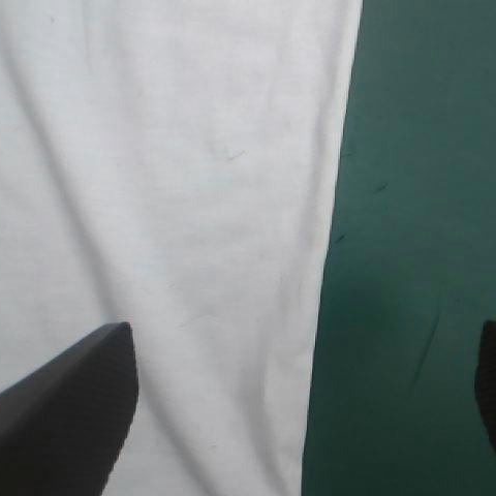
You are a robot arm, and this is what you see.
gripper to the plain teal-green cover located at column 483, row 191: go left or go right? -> right
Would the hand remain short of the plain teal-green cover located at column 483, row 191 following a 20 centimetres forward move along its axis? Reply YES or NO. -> NO
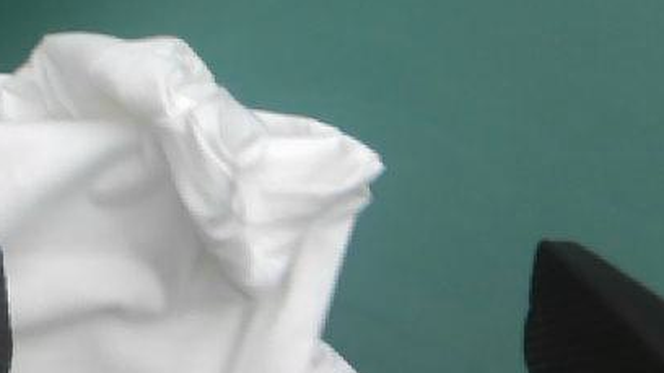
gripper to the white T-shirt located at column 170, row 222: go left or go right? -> left
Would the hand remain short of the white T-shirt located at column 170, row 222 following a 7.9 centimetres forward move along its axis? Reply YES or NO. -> YES
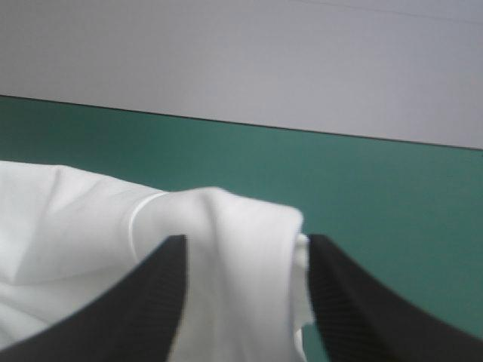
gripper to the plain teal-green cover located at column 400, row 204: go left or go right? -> right
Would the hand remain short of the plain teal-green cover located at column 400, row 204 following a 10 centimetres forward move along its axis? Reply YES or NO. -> YES
